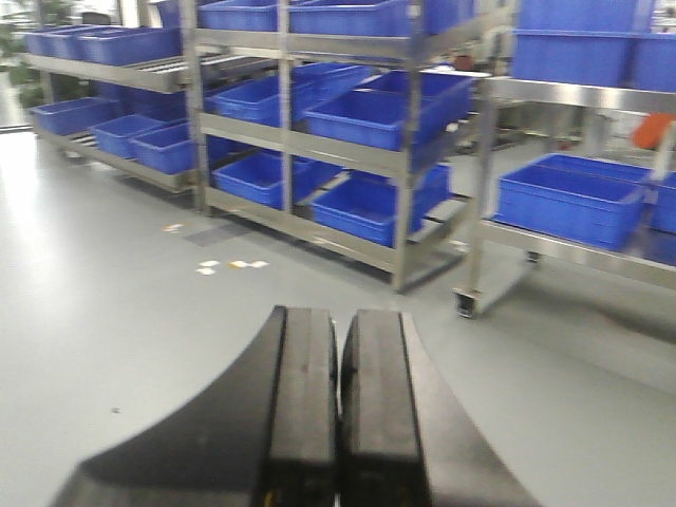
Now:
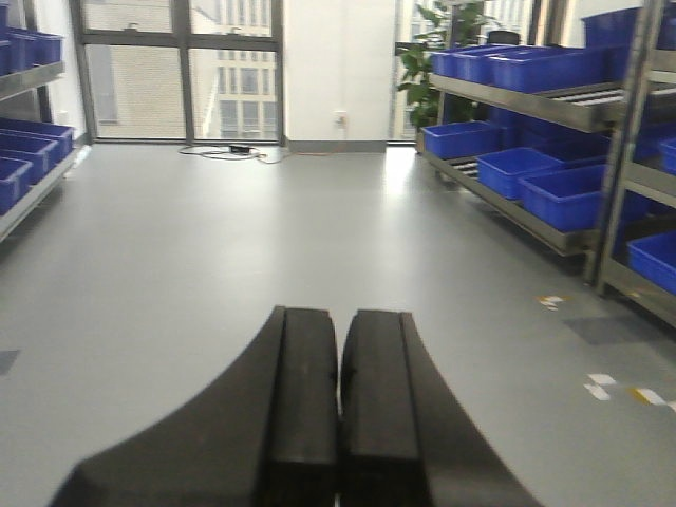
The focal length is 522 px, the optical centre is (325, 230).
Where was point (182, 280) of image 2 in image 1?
[37, 277]
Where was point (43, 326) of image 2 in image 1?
out of view
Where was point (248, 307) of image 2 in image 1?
[112, 295]
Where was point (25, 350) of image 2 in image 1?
out of view
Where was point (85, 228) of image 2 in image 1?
out of view
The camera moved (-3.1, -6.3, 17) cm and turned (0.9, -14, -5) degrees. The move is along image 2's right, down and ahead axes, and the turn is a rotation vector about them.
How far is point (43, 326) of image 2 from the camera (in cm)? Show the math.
Match in image 1: out of view, so can't triangulate
Depth ~ 183.7 cm
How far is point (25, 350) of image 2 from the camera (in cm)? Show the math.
Match in image 1: out of view, so can't triangulate
Depth ~ 171.3 cm
